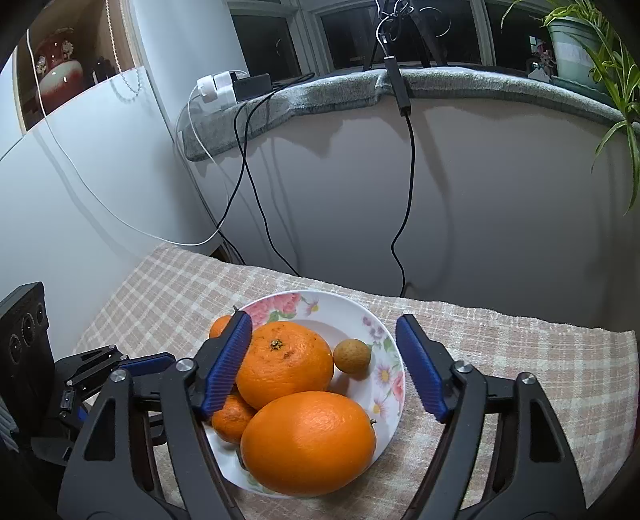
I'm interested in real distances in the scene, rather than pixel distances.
d(the point at column 363, row 247, the point at column 139, row 353):
0.389 m
d(the point at column 291, row 59, the point at column 172, row 331):
1.063 m
d(the point at column 482, row 79, the point at column 459, row 116):
0.055 m
